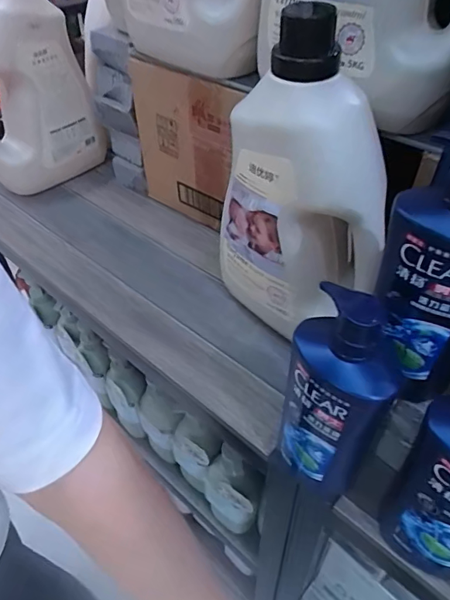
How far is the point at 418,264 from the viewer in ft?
1.030

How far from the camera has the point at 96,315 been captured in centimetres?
63.2

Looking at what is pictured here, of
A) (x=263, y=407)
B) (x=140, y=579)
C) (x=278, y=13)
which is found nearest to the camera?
(x=140, y=579)

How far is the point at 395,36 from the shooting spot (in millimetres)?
403

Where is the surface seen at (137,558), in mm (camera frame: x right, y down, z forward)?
(-53, 158, 279)

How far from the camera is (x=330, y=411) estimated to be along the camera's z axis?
0.349 m

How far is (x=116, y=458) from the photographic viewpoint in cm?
27.3

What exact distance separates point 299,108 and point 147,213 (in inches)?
17.73

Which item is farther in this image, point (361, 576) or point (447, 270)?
point (361, 576)

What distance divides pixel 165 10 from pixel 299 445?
518mm

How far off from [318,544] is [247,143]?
50.2 centimetres

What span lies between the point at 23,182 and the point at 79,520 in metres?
0.685

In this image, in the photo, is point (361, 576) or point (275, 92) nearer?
point (275, 92)

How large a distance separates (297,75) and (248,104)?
5.9 centimetres

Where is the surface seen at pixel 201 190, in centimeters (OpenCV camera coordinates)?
(-3.7, -17.2, 71.0)

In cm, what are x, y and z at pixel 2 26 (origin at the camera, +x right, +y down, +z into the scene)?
(-32.8, -40.4, 66.4)

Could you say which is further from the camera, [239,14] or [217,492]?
[217,492]

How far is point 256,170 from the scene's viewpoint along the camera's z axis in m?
0.444

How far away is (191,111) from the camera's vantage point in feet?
2.061

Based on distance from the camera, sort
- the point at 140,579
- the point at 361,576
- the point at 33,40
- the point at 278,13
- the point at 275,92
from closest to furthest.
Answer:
the point at 140,579, the point at 275,92, the point at 278,13, the point at 361,576, the point at 33,40

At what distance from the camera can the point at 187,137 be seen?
66.7 cm

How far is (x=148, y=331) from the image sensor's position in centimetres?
60.6

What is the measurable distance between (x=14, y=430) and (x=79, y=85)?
0.710m
